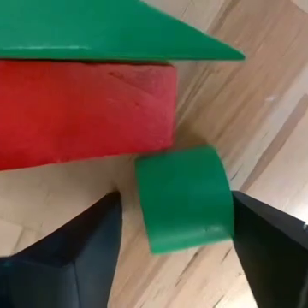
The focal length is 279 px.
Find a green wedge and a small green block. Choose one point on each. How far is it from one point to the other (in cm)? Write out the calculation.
Green wedge: at (95, 31), depth: about 6.1 cm
Small green block: at (183, 198), depth: about 8.9 cm
Difference in the image plane: about 4.7 cm
Depth difference = 8.9 - 6.1 = 2.8 cm
Straight-line distance = sqrt(difference in the image plane^2 + depth difference^2) = sqrt(4.7^2 + 2.8^2) = 5.5 cm
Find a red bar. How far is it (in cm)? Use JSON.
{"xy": [58, 111], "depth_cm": 7.5}
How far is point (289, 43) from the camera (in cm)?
9.6
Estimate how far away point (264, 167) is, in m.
0.110
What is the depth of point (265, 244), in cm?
7.7
